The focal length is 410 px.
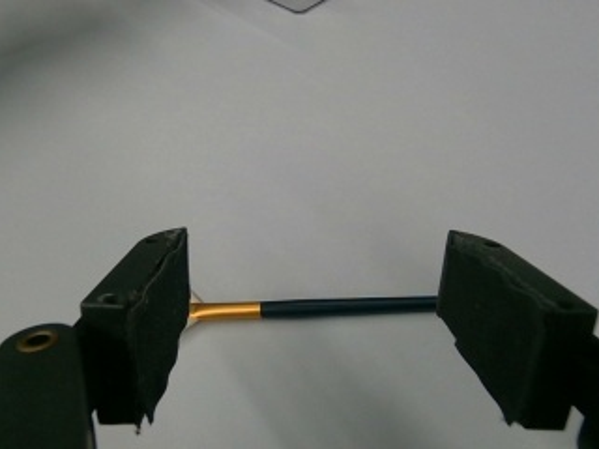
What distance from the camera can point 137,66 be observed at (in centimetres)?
32.5

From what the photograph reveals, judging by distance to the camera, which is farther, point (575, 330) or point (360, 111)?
point (360, 111)

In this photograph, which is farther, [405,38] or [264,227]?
[405,38]

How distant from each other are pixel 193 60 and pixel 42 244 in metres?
0.182

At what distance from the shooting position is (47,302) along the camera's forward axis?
0.203 metres

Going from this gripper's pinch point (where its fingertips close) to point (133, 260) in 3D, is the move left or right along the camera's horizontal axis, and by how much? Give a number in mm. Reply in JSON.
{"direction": "left", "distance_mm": 36}

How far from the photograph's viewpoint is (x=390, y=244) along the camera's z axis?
20.3cm

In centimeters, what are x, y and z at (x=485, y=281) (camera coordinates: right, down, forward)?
(3.9, 1.2, 8.7)

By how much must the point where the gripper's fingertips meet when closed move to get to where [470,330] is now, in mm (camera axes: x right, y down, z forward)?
(36, 17, -20)

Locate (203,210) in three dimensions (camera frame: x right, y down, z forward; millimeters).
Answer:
(-55, -8, 228)

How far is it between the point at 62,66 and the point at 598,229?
1.308ft

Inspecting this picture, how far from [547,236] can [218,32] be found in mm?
289

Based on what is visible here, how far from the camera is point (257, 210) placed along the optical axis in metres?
0.224

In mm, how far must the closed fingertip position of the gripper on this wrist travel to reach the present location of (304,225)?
102

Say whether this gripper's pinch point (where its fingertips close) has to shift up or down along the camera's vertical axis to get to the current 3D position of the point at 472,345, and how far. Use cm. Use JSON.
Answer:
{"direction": "down", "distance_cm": 2.0}

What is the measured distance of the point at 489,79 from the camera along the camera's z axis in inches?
10.50

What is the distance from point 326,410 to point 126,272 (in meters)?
0.114

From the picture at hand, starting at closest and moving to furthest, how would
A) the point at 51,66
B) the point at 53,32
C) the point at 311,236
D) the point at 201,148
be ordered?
the point at 311,236
the point at 201,148
the point at 51,66
the point at 53,32

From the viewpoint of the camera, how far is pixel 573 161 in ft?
0.724

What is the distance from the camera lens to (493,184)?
217 mm

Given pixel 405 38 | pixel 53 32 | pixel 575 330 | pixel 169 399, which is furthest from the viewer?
pixel 53 32

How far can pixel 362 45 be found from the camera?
30.4 centimetres

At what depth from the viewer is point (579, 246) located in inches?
7.55

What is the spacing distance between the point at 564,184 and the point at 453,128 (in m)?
0.064

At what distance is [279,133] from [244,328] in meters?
0.129

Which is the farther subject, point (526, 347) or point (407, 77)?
point (407, 77)

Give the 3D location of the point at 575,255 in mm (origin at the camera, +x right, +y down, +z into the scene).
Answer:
(123, 14, 189)
